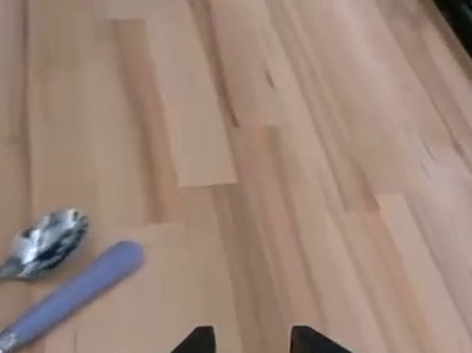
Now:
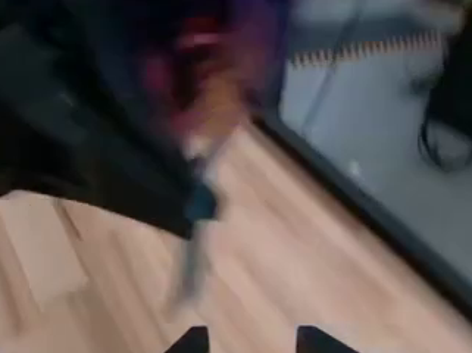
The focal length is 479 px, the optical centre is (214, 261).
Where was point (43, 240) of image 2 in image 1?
[195, 120]
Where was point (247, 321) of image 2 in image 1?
[401, 275]
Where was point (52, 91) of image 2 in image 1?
moved
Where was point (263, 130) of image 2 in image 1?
[468, 46]
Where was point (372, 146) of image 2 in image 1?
out of view
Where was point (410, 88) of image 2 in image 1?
out of view
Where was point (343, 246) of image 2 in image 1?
out of view
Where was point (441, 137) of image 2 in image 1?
out of view
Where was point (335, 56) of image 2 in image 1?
out of view
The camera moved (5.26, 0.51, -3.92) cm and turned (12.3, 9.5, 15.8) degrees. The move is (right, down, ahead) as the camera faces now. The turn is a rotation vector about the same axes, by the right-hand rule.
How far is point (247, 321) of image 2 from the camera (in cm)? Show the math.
Same point in image 1: (401, 275)
Lens distortion: small
Without the rotation = (401, 275) rotated by (-12.3, -9.5, -15.8) degrees = (328, 336)
Disparity in x = 328 - 247 = 81 px
Pixels from centre = 328 - 214 = 114 px
Depth = (focal length * move right - pixels from centre * move ahead) / disparity = (479 * 5.26 - 114 * (-3.92)) / 81 = (2519.54 - (-446.88)) / 81 = 2966.42 / 81 = 36.6 cm
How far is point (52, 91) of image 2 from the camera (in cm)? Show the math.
Same point in image 1: it moved, so can't triangulate
Estimated depth ~ 14.2 cm
